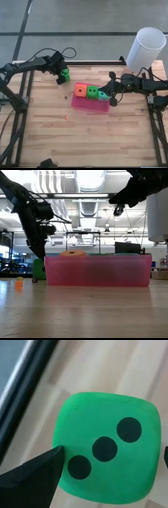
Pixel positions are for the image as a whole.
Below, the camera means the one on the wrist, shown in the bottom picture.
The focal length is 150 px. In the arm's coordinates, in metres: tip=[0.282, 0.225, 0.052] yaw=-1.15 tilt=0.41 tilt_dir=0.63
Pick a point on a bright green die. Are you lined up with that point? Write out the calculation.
Bright green die: pixel (108, 448)
Where the gripper would land: (116, 451)
Error right in the image ≈ -0.005 m
Error up in the image ≈ 0.003 m
Image right, in the arm's axes = (cos(yaw), sin(yaw)) = (cos(-1.15), sin(-1.15)) = (0.408, -0.913)
Image up, in the arm's axes = (-sin(yaw), cos(yaw)) = (0.913, 0.408)
Move = error right × image right + error up × image up = -0.005 × (0.408, -0.913) + 0.003 × (0.913, 0.408) = (0.001, 0.006) m
Target = tip + move = (0.282, 0.225) + (0.001, 0.006) = (0.283, 0.231) m
Distance to move = √(0.001² + 0.006²) = 0.006 m
Lined up (within 0.02 m)? 0.006 < 0.02, so yes
